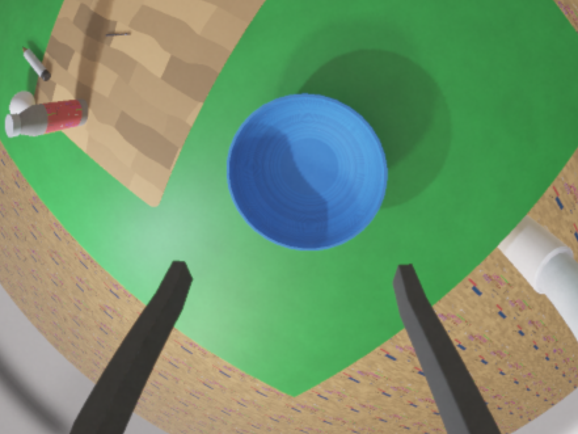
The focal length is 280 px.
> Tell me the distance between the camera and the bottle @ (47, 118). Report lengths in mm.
274
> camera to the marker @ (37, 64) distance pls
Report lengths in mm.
316
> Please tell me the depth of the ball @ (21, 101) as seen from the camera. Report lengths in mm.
321
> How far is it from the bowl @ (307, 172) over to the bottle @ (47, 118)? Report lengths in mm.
370
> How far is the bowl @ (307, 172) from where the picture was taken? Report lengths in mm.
326
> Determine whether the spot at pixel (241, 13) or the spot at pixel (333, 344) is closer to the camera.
spot at pixel (241, 13)
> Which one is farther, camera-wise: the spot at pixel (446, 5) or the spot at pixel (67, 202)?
spot at pixel (67, 202)
